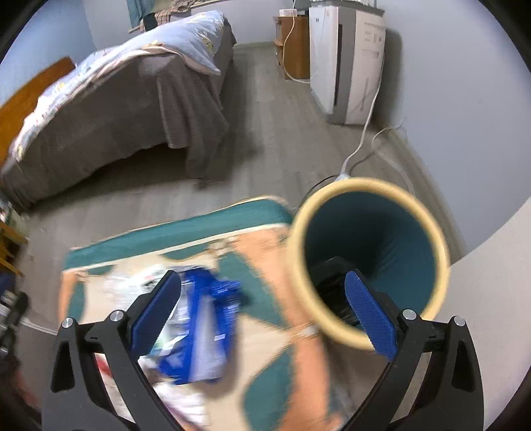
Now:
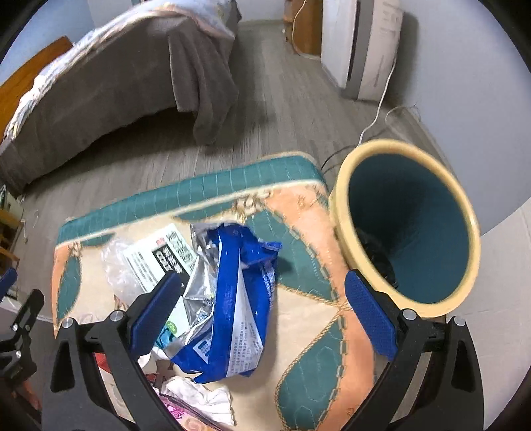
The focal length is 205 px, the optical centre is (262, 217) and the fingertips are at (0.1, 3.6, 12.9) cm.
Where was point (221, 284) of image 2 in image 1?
[194, 313]
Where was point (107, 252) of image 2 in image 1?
[109, 282]
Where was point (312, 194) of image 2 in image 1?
[274, 237]
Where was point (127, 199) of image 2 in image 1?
[125, 235]
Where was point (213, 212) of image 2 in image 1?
[191, 253]
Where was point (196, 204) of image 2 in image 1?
[178, 246]
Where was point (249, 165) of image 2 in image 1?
[224, 210]
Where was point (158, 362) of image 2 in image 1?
[149, 370]
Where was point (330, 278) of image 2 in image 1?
[285, 310]
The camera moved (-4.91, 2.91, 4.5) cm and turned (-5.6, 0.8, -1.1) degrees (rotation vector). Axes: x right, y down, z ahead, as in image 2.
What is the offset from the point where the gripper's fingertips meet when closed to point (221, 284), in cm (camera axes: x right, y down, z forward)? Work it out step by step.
Match in image 1: (194, 313)
Lens distortion: too large to triangulate
Estimated depth ≈ 15.4 cm
Right of the camera ≈ -3.3 cm
Down from the camera ≈ 5.4 cm
Offset = (right, down, depth) − fingertips = (-3.3, 5.4, 15.4) − (0.1, 3.6, 12.9) = (-3.4, 1.8, 2.5) cm
Between the fingers? no
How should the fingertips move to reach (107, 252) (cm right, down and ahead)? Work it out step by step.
Match in image 1: (109, 282)
Lens distortion: too large to triangulate
Estimated depth ≈ 18.8 cm
Right of the camera ≈ -18.3 cm
Down from the camera ≈ 4.1 cm
Offset = (right, down, depth) − fingertips = (-18.3, 4.1, 18.8) − (0.1, 3.6, 12.9) = (-18.4, 0.5, 5.9) cm
Between the fingers? no
